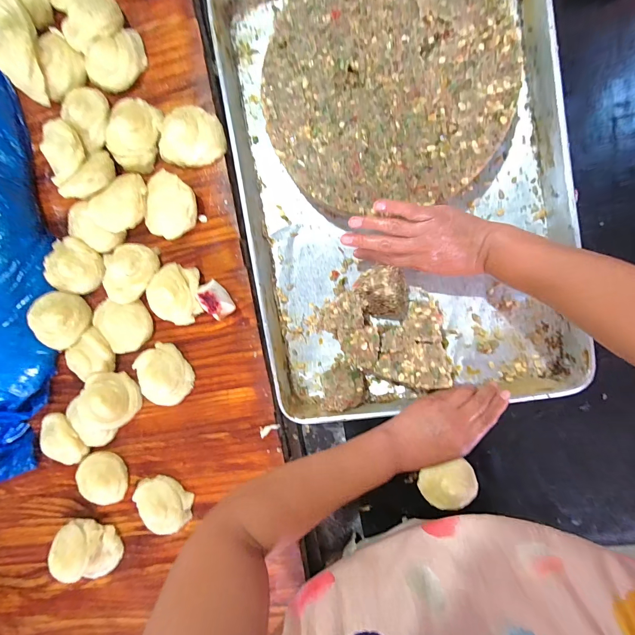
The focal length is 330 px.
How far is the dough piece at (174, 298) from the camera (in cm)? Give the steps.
Endpoints: (174, 262), (174, 324)
Real size ~ 8.7 cm
Size in the image = 324 - 262 = 62 px
Depth = focal length * real size / size in the image = 330 * 8.7 / 62 = 46.3 cm
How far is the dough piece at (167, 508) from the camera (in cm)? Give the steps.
Endpoints: (132, 499), (194, 499)
Real size ~ 9.4 cm
Size in the image = 194 - 132 = 62 px
Depth = focal length * real size / size in the image = 330 * 9.4 / 62 = 50.0 cm
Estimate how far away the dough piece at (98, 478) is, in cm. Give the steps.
Endpoints: (101, 451), (101, 506)
Real size ~ 8.6 cm
Size in the image = 506 - 451 = 55 px
Depth = focal length * real size / size in the image = 330 * 8.6 / 55 = 51.6 cm
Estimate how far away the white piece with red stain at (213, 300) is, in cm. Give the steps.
Endpoints: (205, 283), (225, 318)
Real size ~ 5.5 cm
Size in the image = sqrt((225 - 205)**2 + (318 - 283)**2) = 40 px
Depth = focal length * real size / size in the image = 330 * 5.5 / 40 = 45.4 cm
